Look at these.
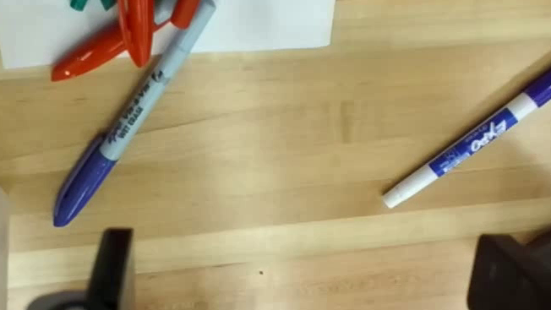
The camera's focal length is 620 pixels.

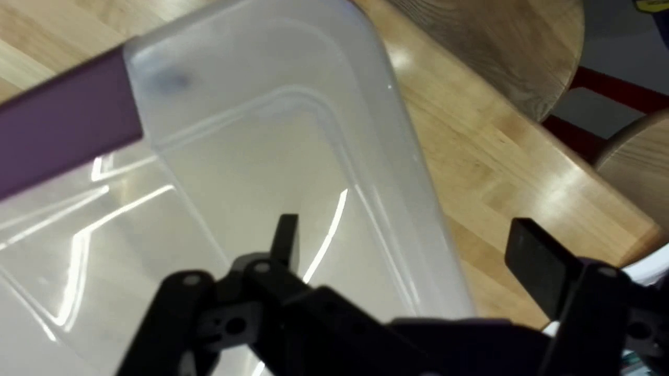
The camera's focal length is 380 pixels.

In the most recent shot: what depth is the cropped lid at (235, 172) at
about 30.5 cm
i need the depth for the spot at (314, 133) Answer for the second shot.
about 29.7 cm
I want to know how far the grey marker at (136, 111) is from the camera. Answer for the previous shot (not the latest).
about 28.9 cm
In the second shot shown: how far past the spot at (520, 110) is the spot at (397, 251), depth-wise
about 5.0 cm
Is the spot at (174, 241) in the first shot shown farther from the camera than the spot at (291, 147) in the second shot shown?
yes
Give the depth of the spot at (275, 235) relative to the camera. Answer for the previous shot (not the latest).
about 37.6 cm
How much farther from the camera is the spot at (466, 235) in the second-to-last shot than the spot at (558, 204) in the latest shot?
9.3 cm
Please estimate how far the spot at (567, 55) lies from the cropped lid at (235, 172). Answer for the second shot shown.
about 54.4 cm
